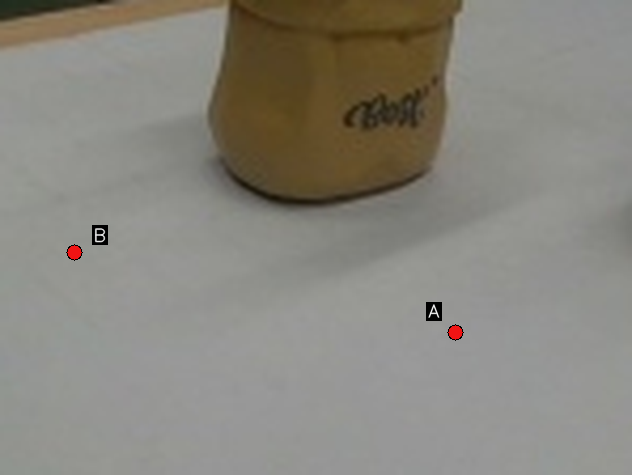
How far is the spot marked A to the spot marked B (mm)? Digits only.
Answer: 119
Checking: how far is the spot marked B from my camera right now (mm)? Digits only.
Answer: 285
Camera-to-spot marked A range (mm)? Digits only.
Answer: 261
